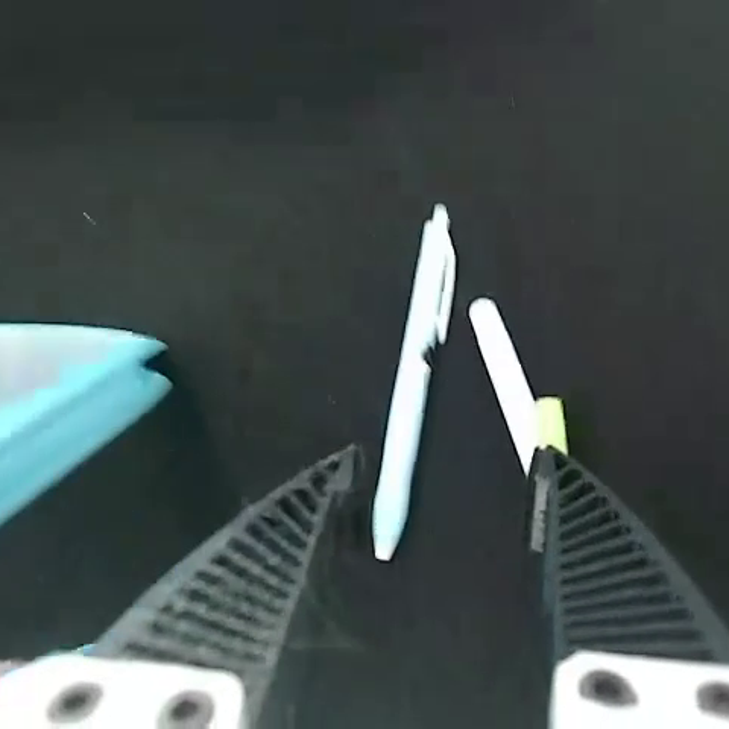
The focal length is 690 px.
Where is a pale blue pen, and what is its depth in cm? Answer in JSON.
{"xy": [432, 295], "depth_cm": 27.3}
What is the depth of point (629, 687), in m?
0.076
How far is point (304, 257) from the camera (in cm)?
28.5
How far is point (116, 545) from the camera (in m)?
0.242
